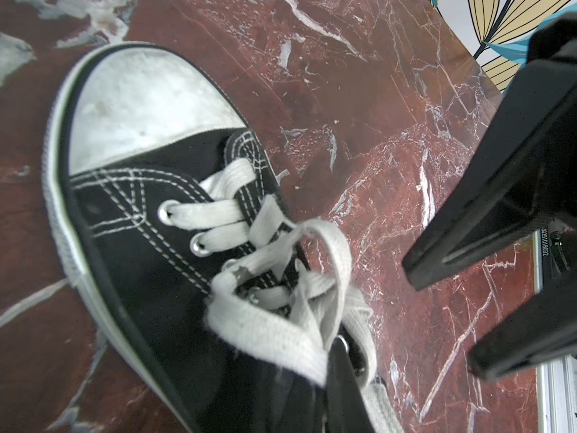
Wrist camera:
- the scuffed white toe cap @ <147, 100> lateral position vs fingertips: left 71 mm
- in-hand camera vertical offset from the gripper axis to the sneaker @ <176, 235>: up 30 mm
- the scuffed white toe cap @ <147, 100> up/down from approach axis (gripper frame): up 75 mm
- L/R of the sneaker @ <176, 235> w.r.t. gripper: left
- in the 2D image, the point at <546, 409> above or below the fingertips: below
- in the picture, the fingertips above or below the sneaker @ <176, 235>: below
